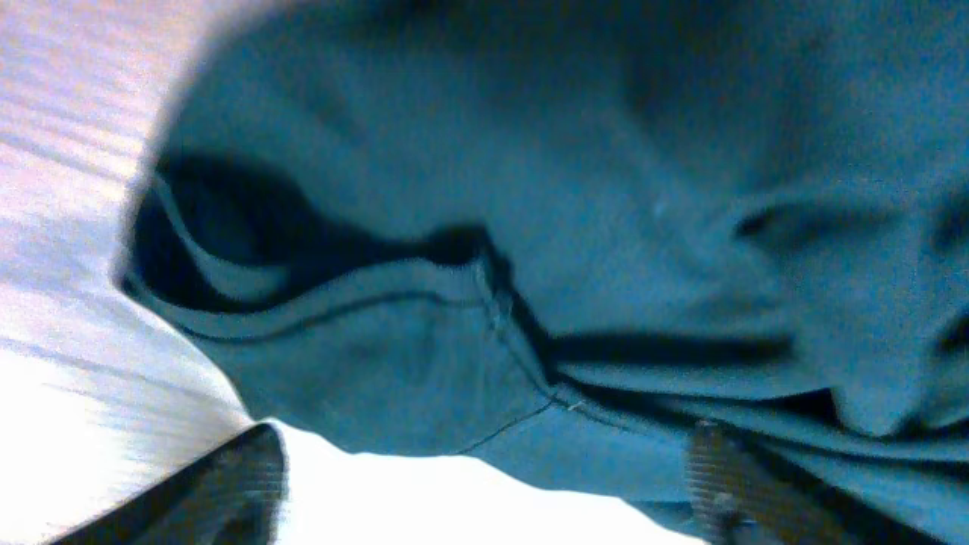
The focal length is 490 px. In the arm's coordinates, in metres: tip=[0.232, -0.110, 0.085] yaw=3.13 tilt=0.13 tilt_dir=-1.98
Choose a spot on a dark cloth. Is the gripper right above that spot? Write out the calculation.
Dark cloth: pixel (550, 227)
Where the gripper would land: (474, 294)
Error right in the image ≈ 0.027 m
Error up in the image ≈ 0.020 m
Image right, in the arm's axes = (cos(yaw), sin(yaw)) = (cos(3.13), sin(3.13)) = (-1.000, 0.012)
Image up, in the arm's axes = (-sin(yaw), cos(yaw)) = (-0.012, -1.000)
Move = error right × image right + error up × image up = 0.027 × (-1.000, 0.012) + 0.020 × (-0.012, -1.000) = (-0.027, -0.020) m
Target = tip + move = (0.232, -0.110) + (-0.027, -0.020) = (0.205, -0.130) m
Length of the move = √((-0.027)² + (-0.020)²) = 0.034 m
Lined up (within 0.02 m)? 0.034 ≥ 0.02, so no
